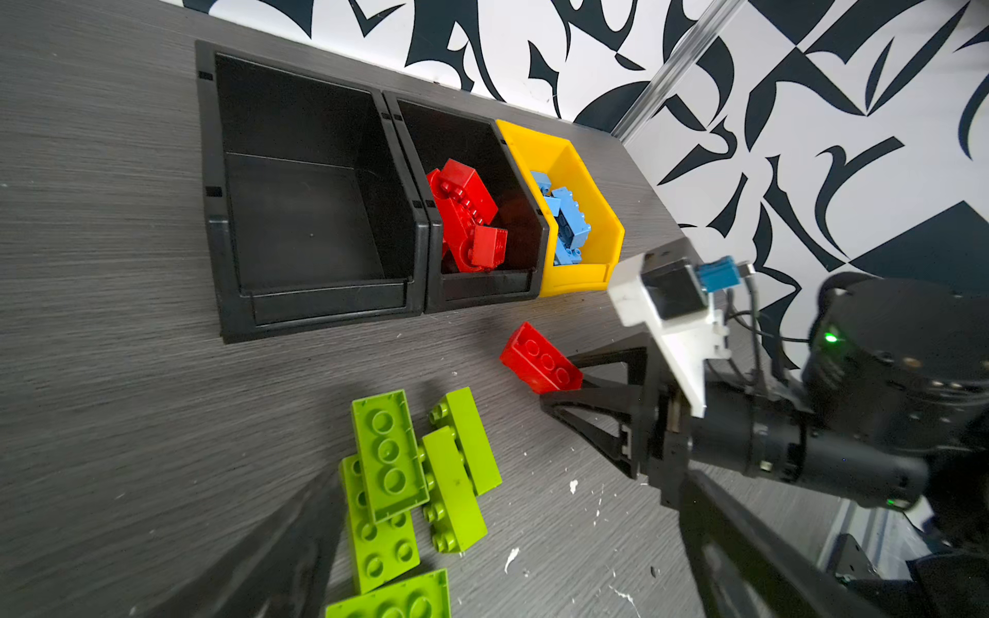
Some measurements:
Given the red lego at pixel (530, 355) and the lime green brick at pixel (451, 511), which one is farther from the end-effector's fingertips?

the red lego

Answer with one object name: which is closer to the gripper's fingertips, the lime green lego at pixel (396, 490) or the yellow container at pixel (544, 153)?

the lime green lego

